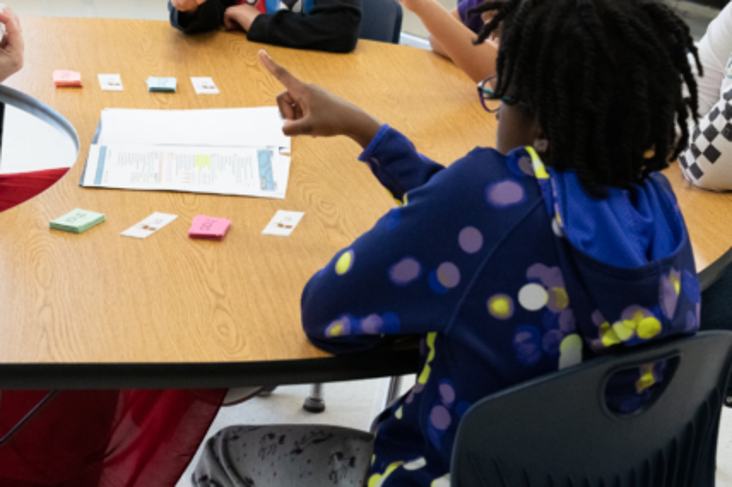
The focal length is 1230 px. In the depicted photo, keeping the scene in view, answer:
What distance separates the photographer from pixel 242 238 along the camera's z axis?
1460 millimetres

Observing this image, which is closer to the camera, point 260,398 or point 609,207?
point 609,207

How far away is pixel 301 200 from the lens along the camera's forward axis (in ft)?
5.19

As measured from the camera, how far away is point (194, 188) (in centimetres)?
159

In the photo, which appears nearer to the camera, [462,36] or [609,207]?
[609,207]

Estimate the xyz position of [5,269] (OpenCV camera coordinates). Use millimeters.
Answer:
(-394, 29, 1330)

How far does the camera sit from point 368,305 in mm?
1167

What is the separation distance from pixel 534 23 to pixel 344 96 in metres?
0.92

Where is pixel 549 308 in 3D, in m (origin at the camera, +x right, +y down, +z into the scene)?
(0.17, 0.06, 1.13)

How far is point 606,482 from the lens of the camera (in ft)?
3.83

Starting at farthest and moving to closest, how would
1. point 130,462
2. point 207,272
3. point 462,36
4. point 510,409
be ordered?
point 462,36, point 130,462, point 207,272, point 510,409

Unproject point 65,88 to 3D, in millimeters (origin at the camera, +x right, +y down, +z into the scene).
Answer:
(-497, -257, 2001)

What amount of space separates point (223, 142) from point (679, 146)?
75 centimetres

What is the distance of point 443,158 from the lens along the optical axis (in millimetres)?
1773

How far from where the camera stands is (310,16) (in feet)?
7.74

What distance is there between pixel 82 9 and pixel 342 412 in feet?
10.9

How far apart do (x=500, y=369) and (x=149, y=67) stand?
1212 mm

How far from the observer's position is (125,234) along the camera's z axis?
1435 millimetres

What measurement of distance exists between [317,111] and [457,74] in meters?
0.87

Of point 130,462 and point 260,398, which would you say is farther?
point 260,398

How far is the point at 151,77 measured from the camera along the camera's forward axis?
2088 millimetres

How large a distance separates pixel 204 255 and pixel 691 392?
551 mm

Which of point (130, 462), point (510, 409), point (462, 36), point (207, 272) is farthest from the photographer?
point (462, 36)
